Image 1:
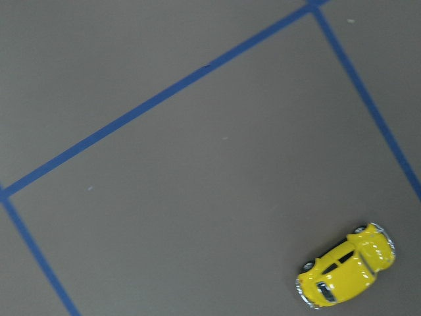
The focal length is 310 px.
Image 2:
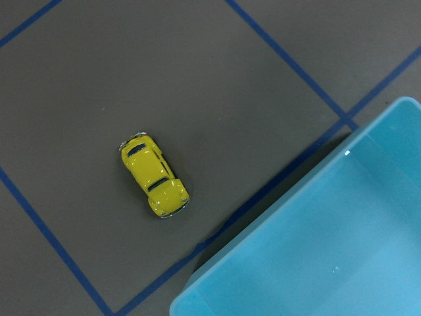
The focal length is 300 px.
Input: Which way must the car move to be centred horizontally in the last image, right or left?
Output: right
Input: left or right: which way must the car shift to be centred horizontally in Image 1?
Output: left
